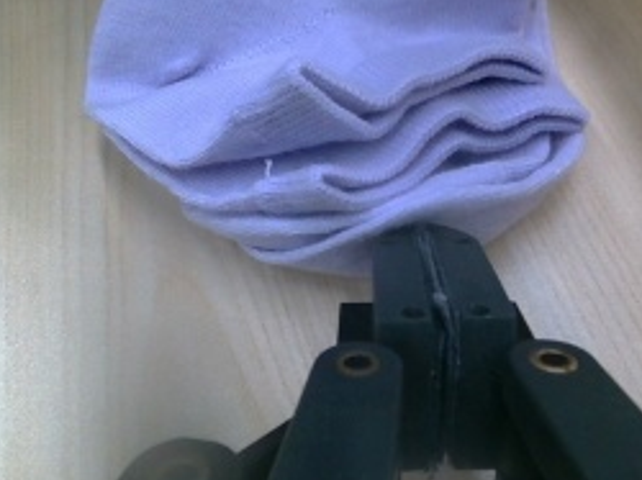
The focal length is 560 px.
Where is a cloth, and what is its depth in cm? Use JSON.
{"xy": [324, 85], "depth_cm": 8.4}
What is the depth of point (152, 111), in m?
0.10
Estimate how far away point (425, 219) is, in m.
0.09
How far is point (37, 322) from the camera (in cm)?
11.6
